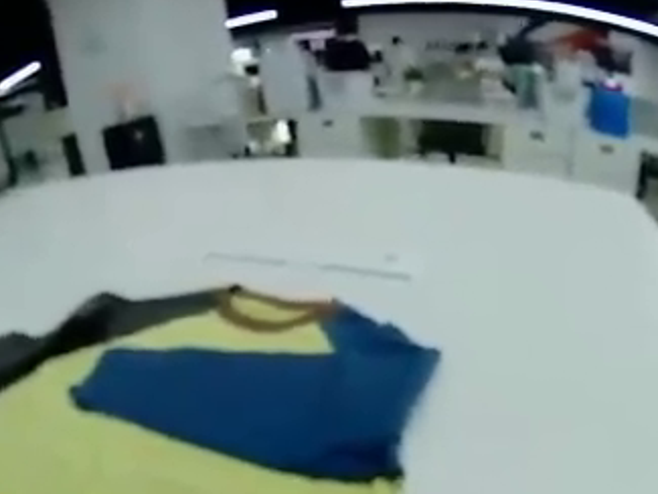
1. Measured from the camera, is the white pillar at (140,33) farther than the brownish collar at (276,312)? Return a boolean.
True
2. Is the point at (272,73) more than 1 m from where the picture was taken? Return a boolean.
True
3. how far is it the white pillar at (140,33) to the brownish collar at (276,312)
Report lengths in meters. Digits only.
2.734
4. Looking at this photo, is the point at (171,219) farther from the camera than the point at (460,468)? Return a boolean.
True
